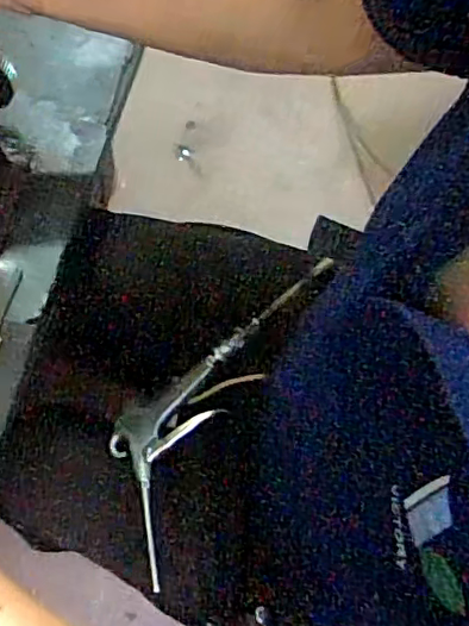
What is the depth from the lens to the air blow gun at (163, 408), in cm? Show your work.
Opposite edges: (331, 258), (152, 592)
Physical span across the line of sight ~ 34.5 cm
Apparent span = sqrt((331 - 152)**2 + (592 - 258)**2) = 379 px
Focal length ~ 670 px
Depth = focal length * physical span / apparent span = 670 * 34.5 / 379 = 61.0 cm
